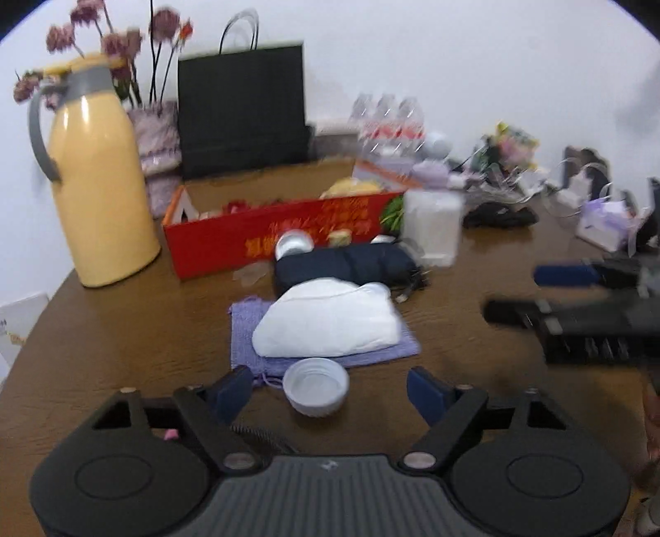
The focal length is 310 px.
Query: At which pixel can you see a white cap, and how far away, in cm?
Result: (316, 385), 19.1 cm
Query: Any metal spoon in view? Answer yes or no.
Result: no
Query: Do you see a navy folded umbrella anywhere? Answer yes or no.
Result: yes
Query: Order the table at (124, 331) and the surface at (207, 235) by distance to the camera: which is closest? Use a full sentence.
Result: Of the table at (124, 331) and the surface at (207, 235), the one in front from the camera's view is the table at (124, 331).
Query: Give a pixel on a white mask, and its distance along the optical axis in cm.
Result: (330, 322), 23.5 cm
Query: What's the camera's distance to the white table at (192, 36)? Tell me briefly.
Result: There isn't a white table in this view.
